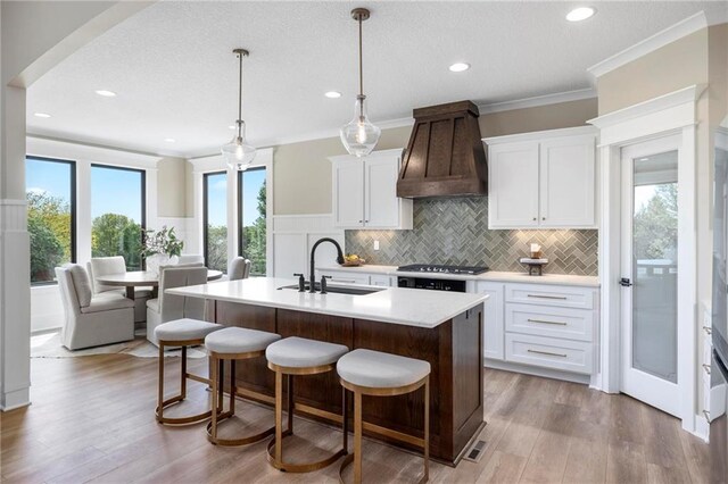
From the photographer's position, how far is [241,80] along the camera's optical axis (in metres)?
3.78

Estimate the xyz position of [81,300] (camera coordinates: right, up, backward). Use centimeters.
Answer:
(-309, -64, -468)

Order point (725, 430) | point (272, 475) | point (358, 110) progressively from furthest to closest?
point (358, 110) > point (272, 475) > point (725, 430)

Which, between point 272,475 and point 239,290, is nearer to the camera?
point 272,475

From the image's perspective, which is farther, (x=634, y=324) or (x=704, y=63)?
(x=634, y=324)

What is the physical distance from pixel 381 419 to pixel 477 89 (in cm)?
312

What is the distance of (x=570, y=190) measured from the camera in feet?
13.0

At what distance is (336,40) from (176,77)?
1.61 m

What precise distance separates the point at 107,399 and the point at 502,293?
3459mm

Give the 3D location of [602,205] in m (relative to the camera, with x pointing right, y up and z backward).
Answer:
(2.01, 0.31, -3.60)

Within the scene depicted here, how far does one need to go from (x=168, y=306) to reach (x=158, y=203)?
10.0ft

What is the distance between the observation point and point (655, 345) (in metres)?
3.30

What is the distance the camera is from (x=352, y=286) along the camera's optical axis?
324cm

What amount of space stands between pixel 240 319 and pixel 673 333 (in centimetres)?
326

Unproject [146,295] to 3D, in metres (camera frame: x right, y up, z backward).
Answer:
(-2.92, -0.73, -5.74)

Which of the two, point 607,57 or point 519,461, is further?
point 607,57

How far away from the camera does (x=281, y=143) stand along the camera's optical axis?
630 cm

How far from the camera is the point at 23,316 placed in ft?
10.6

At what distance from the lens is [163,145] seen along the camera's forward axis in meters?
6.77

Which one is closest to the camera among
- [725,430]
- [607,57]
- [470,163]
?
[725,430]

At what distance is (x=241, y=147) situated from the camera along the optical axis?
11.3ft

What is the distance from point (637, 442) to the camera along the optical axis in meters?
2.68

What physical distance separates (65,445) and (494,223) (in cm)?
391
